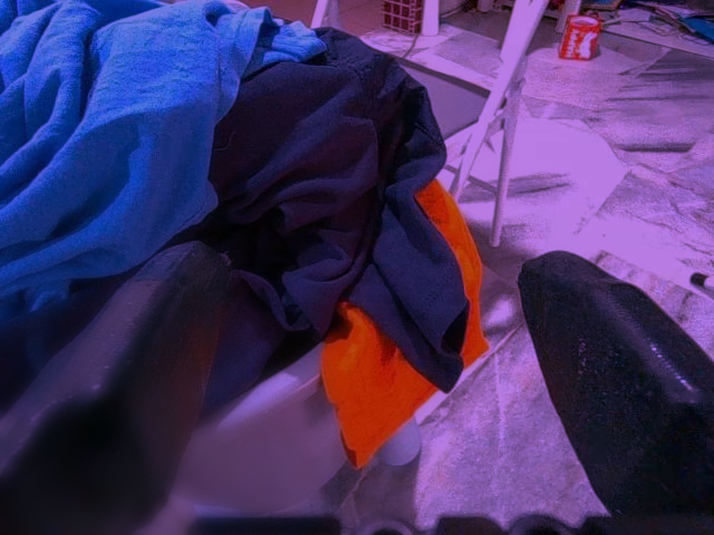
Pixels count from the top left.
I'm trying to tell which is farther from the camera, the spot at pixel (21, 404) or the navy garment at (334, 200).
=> Comparing the spot at pixel (21, 404) with the navy garment at (334, 200), the object at greater depth is the navy garment at (334, 200).
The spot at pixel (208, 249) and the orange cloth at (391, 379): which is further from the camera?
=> Of the spot at pixel (208, 249) and the orange cloth at (391, 379), the one sitting further away is the orange cloth at (391, 379).
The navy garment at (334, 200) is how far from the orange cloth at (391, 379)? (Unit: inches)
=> distance from the orange cloth at (391, 379) to the navy garment at (334, 200) is roughly 3.9 inches
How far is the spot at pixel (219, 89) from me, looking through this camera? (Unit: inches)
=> Looking through the camera, the spot at pixel (219, 89) is about 7.8 inches away.
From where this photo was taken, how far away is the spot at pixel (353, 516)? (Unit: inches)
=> Along the camera's viewing axis, the spot at pixel (353, 516) is 27.5 inches out.
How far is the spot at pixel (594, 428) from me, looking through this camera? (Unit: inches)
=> From the lens, the spot at pixel (594, 428) is about 3.0 inches away.
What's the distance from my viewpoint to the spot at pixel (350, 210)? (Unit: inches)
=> The distance from the camera to the spot at pixel (350, 210) comes out to 9.3 inches.
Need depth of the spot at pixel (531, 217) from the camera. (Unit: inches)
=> From the lens, the spot at pixel (531, 217) is about 44.2 inches away.
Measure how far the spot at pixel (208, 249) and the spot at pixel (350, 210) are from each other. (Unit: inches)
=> The distance from the spot at pixel (208, 249) to the spot at pixel (350, 210) is 5.8 inches.
